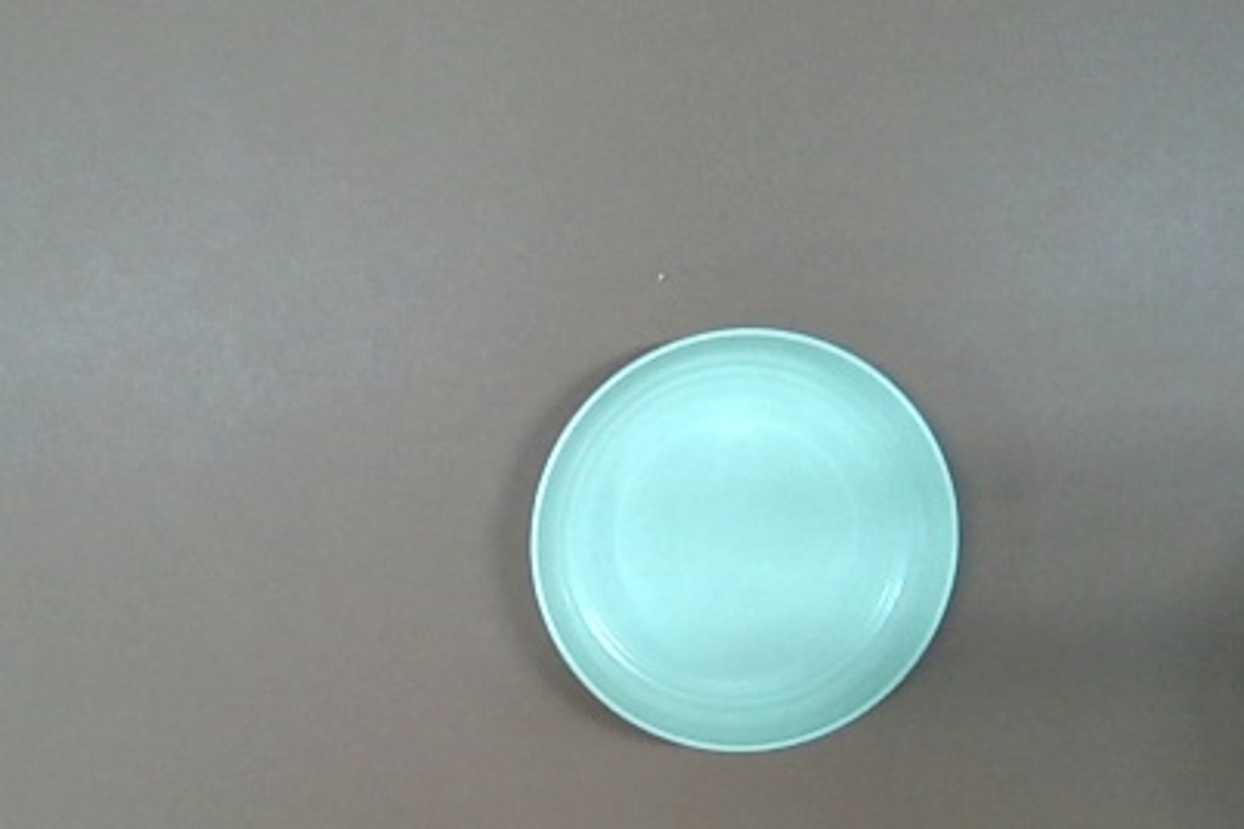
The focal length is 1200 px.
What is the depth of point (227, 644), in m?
0.556
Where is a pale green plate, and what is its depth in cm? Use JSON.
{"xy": [747, 505], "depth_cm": 53.5}
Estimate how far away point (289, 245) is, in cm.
52.9
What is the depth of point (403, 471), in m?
0.544
